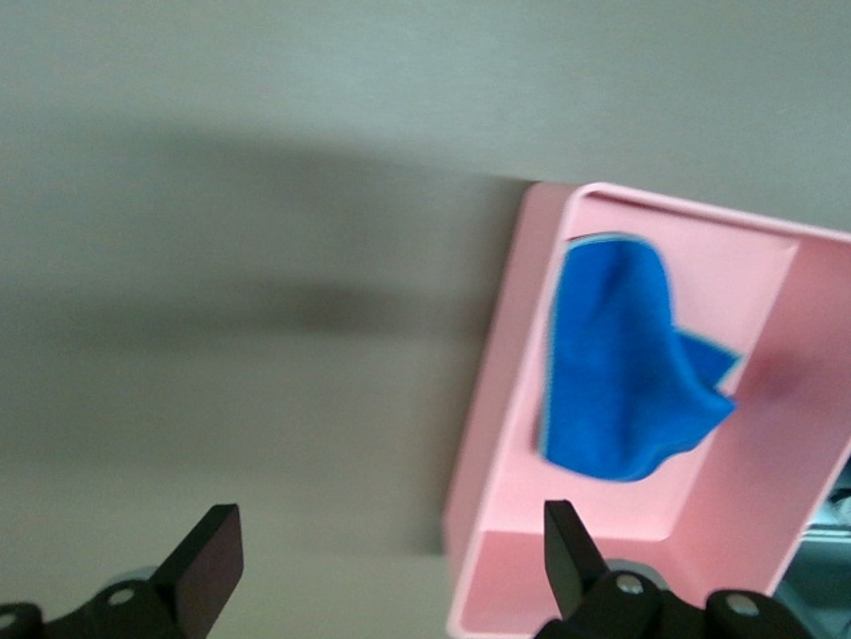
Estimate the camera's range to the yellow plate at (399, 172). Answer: I can't see the yellow plate here.
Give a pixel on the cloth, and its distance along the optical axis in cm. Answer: (618, 360), 38.8 centimetres
